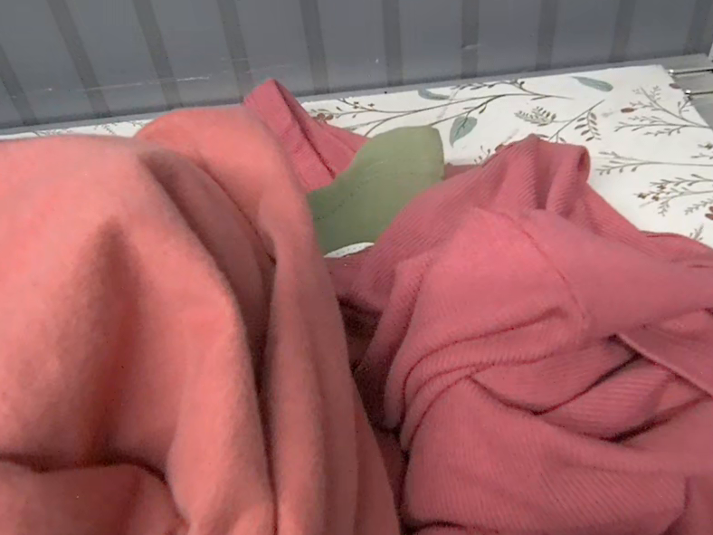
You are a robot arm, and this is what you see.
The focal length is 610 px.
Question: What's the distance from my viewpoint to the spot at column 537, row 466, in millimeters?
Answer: About 151 millimeters.

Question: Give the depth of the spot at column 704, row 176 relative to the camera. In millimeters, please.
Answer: The spot at column 704, row 176 sits about 318 millimeters away.

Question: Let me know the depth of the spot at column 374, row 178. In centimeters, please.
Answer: 27.7 centimeters from the camera.

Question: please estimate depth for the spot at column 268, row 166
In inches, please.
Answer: It's roughly 6.7 inches from the lens.

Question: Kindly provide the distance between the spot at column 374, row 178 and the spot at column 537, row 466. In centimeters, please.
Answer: Approximately 15.6 centimeters.

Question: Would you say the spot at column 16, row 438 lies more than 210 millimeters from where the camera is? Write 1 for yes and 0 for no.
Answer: 0

